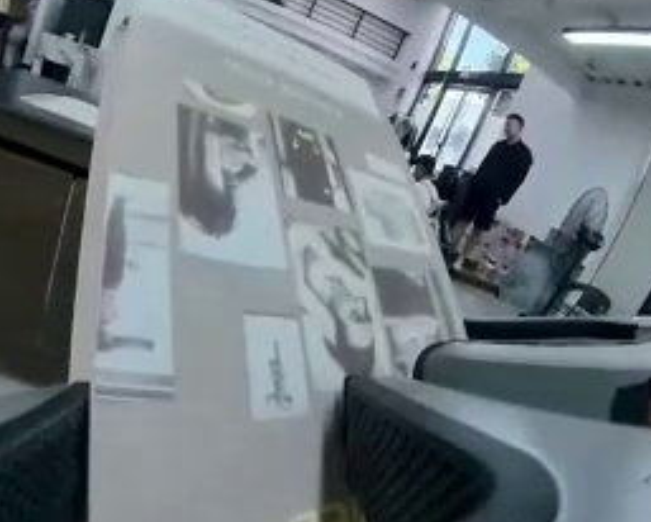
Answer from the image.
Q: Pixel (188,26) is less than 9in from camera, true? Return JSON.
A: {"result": true}
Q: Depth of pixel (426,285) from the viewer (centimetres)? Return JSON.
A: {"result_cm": 14.8}
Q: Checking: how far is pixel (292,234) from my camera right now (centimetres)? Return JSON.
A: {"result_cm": 11.8}
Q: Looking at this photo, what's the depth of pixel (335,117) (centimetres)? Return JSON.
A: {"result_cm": 14.6}
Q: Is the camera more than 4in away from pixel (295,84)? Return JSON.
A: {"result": true}
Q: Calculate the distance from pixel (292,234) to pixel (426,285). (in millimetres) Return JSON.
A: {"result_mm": 59}
